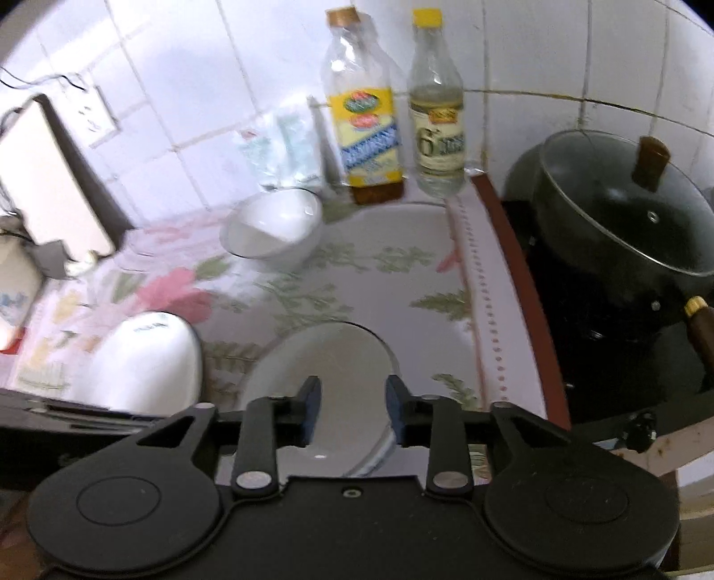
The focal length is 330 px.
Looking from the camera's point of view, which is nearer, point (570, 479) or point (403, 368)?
point (570, 479)

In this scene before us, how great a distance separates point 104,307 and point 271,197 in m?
0.33

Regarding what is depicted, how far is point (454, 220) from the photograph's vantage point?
0.38m

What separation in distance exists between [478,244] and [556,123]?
0.771 feet

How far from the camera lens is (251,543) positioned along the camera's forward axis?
4.0cm

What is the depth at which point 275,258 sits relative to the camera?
316 millimetres

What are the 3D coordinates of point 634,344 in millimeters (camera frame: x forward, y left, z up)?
(284, -335, -45)

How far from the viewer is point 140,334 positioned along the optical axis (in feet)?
1.04

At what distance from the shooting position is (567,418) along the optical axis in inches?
8.56

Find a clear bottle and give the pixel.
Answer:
[435,125]

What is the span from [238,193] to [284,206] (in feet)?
0.49

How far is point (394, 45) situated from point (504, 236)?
0.863 ft

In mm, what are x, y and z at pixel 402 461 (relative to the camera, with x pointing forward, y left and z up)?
(232, -38, -118)

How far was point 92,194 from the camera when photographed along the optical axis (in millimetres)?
438

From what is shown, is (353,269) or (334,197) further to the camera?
(334,197)

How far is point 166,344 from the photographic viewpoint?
0.31 m

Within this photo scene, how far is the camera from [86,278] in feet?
1.60

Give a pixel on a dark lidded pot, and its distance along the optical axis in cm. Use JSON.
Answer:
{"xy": [620, 219], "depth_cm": 30.5}

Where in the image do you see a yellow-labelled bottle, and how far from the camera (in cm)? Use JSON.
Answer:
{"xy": [366, 130], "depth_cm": 33.5}

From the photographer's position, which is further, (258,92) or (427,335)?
(258,92)
